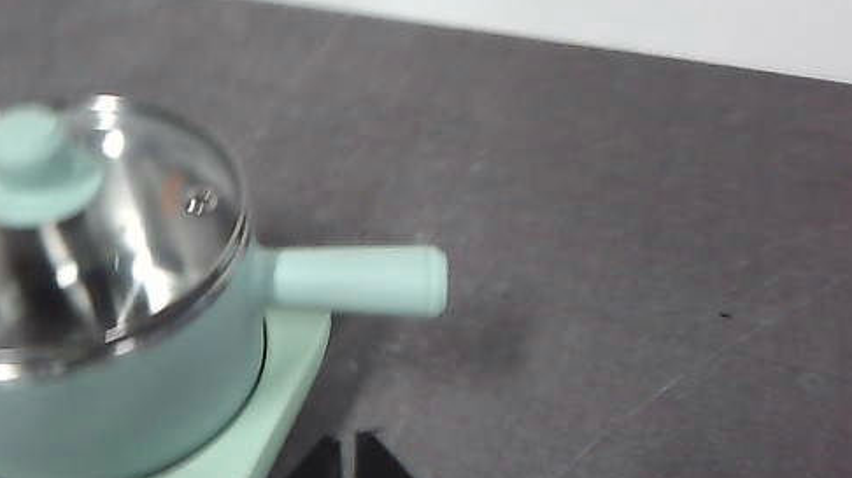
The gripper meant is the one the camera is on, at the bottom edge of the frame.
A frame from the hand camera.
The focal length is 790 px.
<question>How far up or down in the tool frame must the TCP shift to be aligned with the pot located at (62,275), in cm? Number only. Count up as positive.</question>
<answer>-4.5</answer>
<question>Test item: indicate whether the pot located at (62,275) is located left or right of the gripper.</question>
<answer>left</answer>
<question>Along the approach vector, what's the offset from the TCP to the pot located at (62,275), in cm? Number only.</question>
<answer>19.3</answer>
